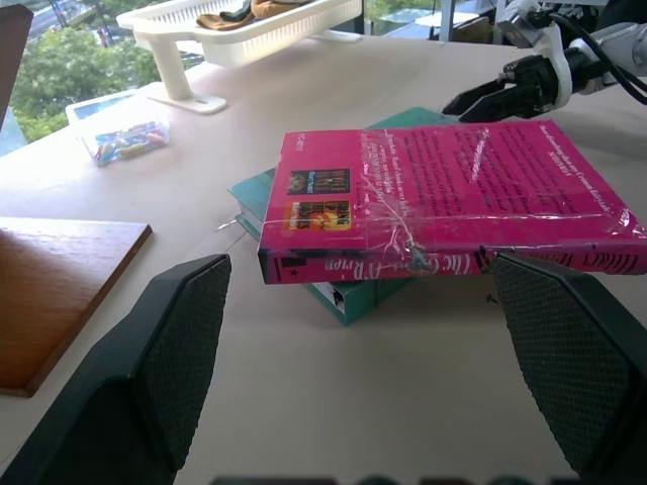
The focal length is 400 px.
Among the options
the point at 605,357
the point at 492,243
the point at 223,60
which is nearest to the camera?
the point at 605,357

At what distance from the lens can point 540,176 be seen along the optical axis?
27.0 cm

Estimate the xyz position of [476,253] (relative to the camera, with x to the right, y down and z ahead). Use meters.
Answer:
(0.086, 0.005, 0.225)

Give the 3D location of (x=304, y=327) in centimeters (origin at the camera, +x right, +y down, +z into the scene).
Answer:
(-1.2, 5.3, 25.3)

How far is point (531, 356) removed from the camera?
85 millimetres

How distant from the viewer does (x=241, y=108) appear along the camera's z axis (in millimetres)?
543

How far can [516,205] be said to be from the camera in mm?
249

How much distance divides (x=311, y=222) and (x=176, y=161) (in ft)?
0.854

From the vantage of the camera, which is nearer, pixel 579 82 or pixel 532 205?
pixel 532 205

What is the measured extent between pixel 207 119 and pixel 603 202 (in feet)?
1.471

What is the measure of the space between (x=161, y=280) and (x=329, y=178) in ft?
0.699

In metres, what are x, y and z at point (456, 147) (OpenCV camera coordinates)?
(0.101, -0.075, 0.303)

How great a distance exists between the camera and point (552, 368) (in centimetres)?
7.6

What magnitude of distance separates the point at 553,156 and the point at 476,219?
0.099m

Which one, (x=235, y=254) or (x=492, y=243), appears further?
(x=235, y=254)

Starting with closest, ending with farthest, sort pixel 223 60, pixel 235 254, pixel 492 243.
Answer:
pixel 492 243, pixel 235 254, pixel 223 60

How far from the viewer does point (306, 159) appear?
0.994 ft

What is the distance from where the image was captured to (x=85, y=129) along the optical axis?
0.451 metres

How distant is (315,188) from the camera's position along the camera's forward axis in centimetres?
27.5

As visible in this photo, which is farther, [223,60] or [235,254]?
[223,60]

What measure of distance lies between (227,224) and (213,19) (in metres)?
0.392

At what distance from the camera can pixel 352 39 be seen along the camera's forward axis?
0.750 metres

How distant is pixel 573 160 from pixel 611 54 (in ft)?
0.587
